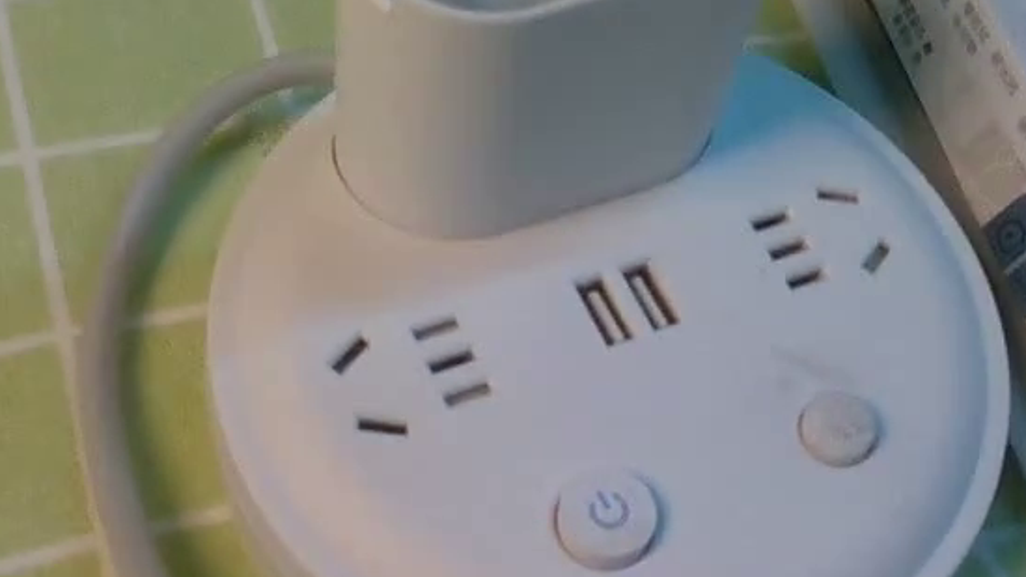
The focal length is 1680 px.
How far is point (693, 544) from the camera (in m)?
0.253
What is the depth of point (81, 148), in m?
0.315
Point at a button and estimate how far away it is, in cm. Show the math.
Position in the image: (605, 514)
Edges: (554, 520), (657, 520)
Apparent span = 657 - 554 = 103 px
Actual span: about 1.5 cm
Depth = focal length * actual span / apparent span = 1680 * 1.5 / 103 = 24.5 cm
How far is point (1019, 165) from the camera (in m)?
0.308
